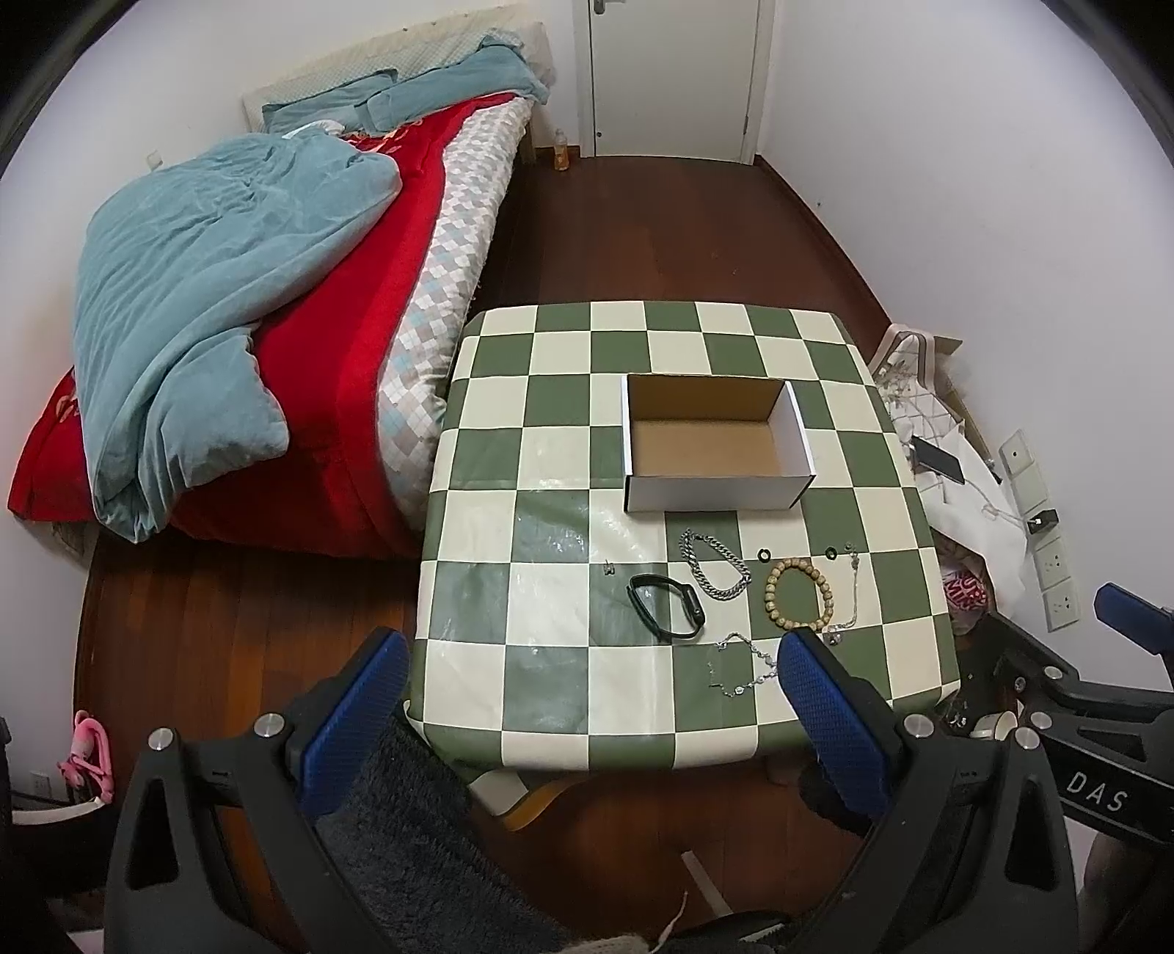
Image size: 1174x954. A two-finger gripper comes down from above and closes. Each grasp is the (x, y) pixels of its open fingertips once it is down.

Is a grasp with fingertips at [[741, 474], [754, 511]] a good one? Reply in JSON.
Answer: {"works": true}

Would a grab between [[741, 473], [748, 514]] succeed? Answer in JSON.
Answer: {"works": true}

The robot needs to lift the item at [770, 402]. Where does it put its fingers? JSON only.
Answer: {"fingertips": [[726, 471], [734, 514]]}

